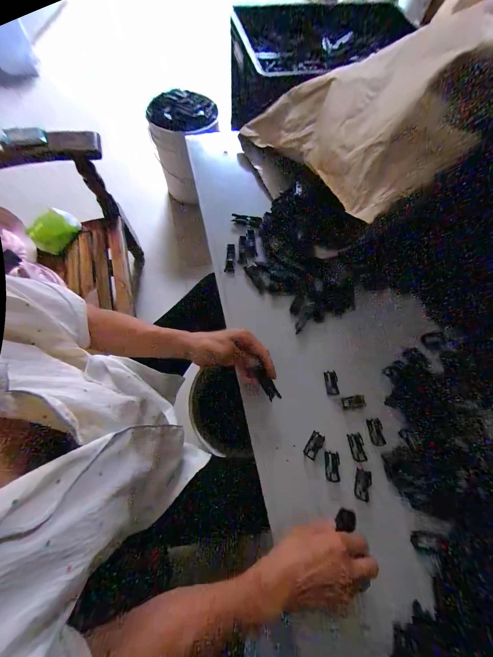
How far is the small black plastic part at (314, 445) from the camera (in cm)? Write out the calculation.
Opposite edges: (321, 434), (307, 458)
Real size ≈ 4.2 cm
Size in pixels = sqrt((321 - 307)^2 + (458 - 434)^2) = 28 px
Focal length ≈ 230 px
Distance from the camera = focal length * real size / size in pixels = 230 * 4.2 / 28 = 34.5 cm
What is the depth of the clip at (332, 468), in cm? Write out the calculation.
Opposite edges: (331, 451), (332, 482)
Real size ≈ 4.6 cm
Size in pixels = sqrt((332 - 331)^2 + (482 - 451)^2) = 31 px
Distance from the camera = focal length * real size / size in pixels = 230 * 4.6 / 31 = 34.1 cm
